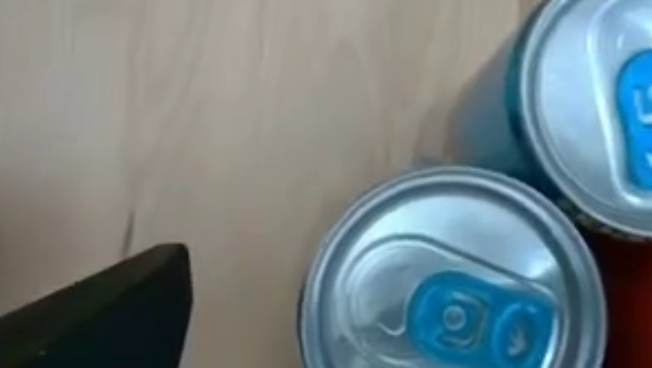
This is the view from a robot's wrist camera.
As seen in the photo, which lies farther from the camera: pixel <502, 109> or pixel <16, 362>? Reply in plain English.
Of the pair pixel <502, 109> and pixel <16, 362>, the one farther out is pixel <502, 109>.
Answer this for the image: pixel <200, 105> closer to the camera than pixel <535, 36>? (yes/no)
No.
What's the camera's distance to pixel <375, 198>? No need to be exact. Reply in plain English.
The depth at pixel <375, 198> is 122 mm.
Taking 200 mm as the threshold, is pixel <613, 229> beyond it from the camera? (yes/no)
No.
